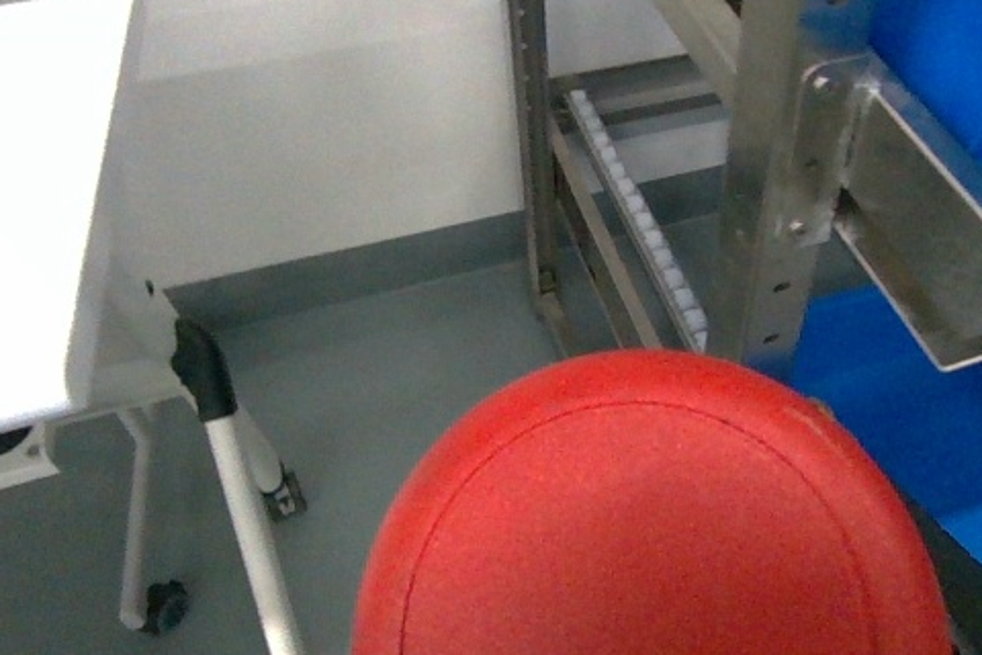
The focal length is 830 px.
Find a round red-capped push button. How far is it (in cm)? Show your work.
Position in the image: (647, 555)
Edge pixels: (373, 553), (925, 553)
Size in the image = 925 - 373 = 552 px
True size ≈ 4.4 cm
Depth = focal length × true size / size in the image = 830 × 4.4 / 552 = 6.6 cm
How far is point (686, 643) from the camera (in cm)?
6.2
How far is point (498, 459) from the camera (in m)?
0.067
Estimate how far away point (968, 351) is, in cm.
46.0
